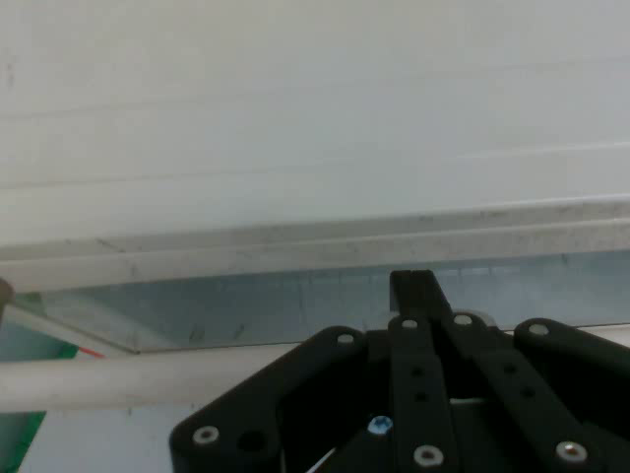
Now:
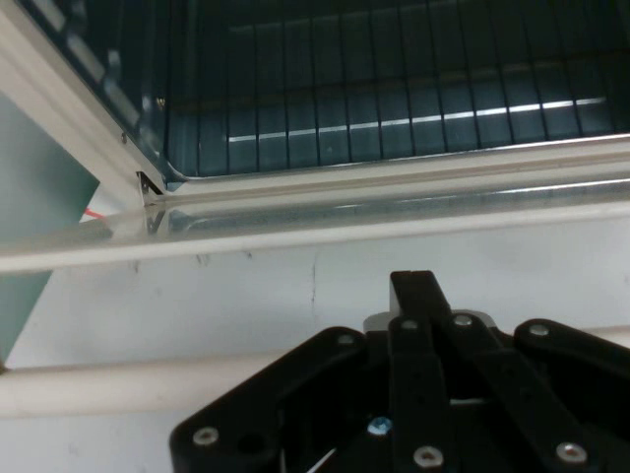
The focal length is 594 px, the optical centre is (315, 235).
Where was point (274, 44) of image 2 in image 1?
hidden
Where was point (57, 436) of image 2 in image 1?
out of view
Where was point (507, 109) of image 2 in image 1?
[490, 270]
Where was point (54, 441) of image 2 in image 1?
out of view
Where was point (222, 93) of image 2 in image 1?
hidden
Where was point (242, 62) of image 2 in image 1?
hidden
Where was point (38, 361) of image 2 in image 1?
out of view
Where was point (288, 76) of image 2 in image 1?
hidden
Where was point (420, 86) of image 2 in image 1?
hidden
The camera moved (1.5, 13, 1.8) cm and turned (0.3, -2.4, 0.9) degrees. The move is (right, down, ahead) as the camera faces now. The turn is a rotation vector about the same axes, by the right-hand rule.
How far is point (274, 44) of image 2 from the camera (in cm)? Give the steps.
Same point in image 1: hidden, so can't triangulate
Depth ≈ 53.5 cm
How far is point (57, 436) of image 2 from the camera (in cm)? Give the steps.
Same point in image 1: out of view, so can't triangulate
Depth ≈ 45.5 cm
